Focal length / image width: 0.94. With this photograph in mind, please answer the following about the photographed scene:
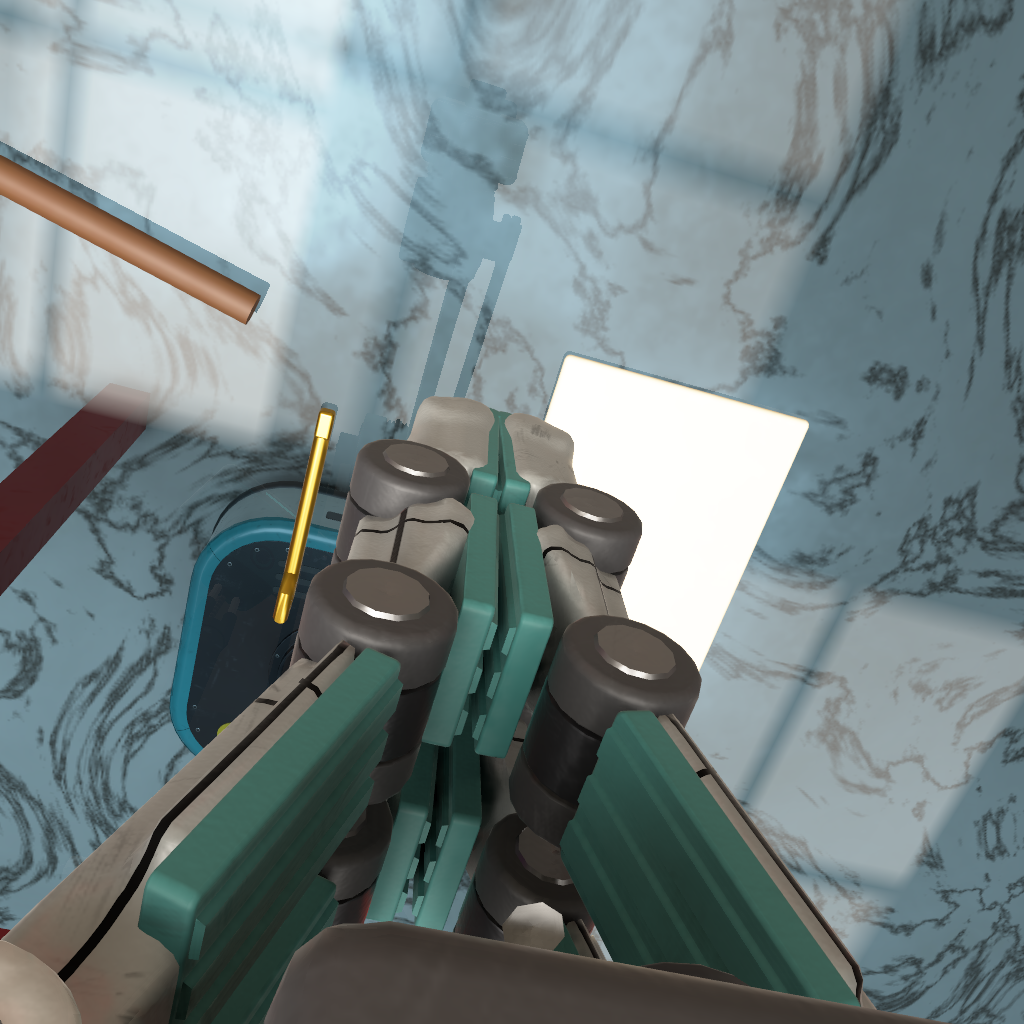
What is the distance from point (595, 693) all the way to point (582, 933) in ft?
0.094

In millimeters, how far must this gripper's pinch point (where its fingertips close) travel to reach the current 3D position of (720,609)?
406

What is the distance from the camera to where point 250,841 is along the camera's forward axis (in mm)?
64

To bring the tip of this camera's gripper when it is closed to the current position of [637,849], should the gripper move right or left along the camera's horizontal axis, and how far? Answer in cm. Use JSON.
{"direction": "right", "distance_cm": 1.9}

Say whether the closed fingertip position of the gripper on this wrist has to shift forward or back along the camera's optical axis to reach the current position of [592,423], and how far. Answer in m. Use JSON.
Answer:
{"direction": "forward", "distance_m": 0.335}

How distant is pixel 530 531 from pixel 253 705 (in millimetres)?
45

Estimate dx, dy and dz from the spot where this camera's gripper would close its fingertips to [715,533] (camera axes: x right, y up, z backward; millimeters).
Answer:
(116, 0, -364)

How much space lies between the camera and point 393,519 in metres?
0.118

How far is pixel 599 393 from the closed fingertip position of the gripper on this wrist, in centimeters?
33.9

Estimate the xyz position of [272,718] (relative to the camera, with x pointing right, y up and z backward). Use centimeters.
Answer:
(-1.9, -1.6, -7.5)

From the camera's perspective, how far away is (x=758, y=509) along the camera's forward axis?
50.8cm

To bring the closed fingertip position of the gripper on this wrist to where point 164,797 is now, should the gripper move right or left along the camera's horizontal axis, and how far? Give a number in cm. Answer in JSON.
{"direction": "left", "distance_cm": 1.7}

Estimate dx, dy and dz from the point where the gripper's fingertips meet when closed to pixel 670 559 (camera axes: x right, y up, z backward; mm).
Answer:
(93, -14, -370)

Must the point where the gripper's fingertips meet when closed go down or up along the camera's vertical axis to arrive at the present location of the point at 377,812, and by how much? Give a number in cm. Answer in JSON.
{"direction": "down", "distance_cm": 2.2}

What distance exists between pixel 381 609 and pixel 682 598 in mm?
454

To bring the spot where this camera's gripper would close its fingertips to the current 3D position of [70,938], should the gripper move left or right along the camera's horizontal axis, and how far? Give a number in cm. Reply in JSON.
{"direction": "left", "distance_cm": 1.9}

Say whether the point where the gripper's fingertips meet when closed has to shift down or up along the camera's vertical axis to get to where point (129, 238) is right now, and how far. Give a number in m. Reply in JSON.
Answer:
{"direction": "up", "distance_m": 0.132}

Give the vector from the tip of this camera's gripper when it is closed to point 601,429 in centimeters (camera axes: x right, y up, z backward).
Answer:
(5.3, 5.3, -33.6)

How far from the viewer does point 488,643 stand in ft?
0.334

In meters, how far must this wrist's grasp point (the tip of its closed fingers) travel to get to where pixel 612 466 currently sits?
0.352
